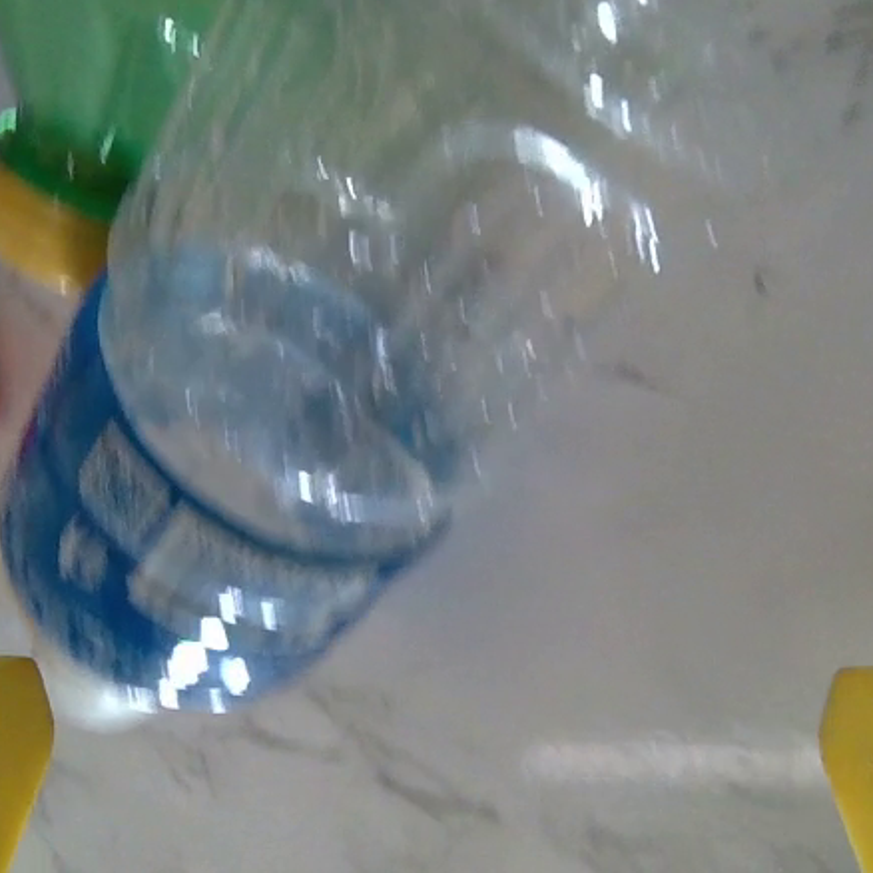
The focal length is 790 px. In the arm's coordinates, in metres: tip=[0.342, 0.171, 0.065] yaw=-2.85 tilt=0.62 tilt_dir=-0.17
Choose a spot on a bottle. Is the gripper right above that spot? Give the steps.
Bottle: at (102, 0)
Going straight down, the gripper lands at: (595, 570)
Gap right in the image ≈ -0.047 m
Gap up in the image ≈ 0.085 m
Image right, in the arm's axes = (cos(yaw), sin(yaw)) = (cos(-2.85), sin(-2.85)) = (-0.958, -0.287)
Image up, in the arm's axes = (-sin(yaw), cos(yaw)) = (0.287, -0.958)
Move = gap right * image right + gap up * image up = -0.047 * (-0.958, -0.287) + 0.085 * (0.287, -0.958) = (0.069, -0.068) m
New position = tip + move = (0.342, 0.171) + (0.069, -0.068) = (0.411, 0.103) m
Distance to move = sqrt(0.069^2 + (-0.068)^2) = 0.097 m
Lined up (within 0.02 m)? 0.097 >= 0.02, so no
